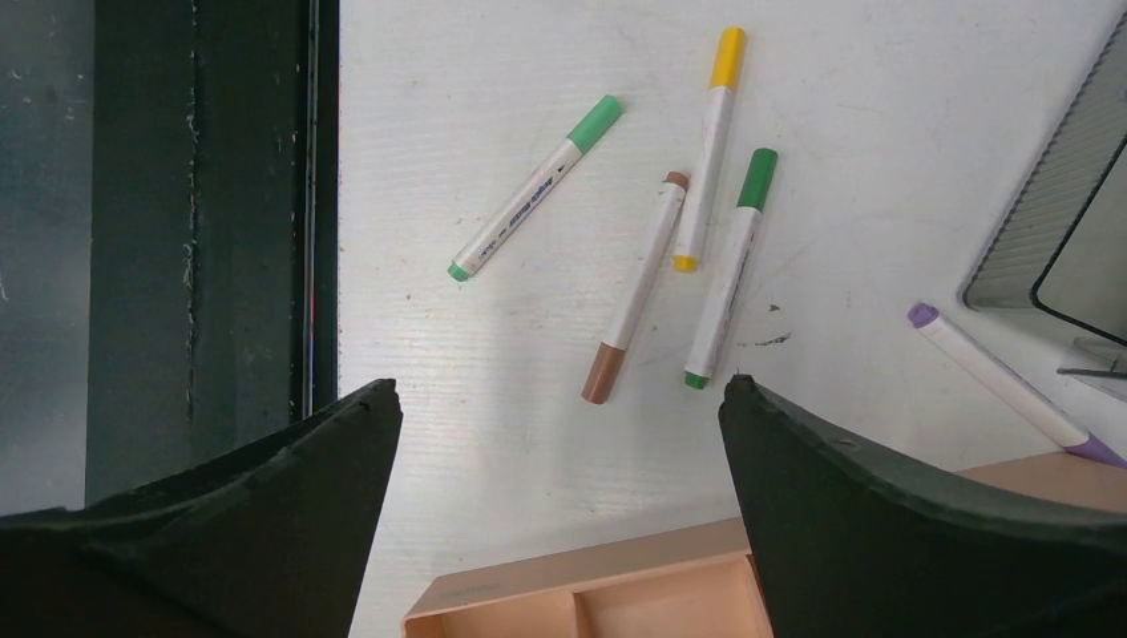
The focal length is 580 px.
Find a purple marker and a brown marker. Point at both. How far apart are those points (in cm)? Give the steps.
Purple marker: pixel (933, 324), depth ≈ 27.6 cm
Brown marker: pixel (670, 193), depth ≈ 28.4 cm
Gap across the image ≈ 14.3 cm
Depth gap = 28.4 - 27.6 = 0.8 cm
Distance = sqrt(gap across the image^2 + depth gap^2) = sqrt(14.3^2 + 0.8^2) = 14.3 cm
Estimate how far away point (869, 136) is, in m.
0.283
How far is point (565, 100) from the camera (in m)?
0.301
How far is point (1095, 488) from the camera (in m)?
0.227
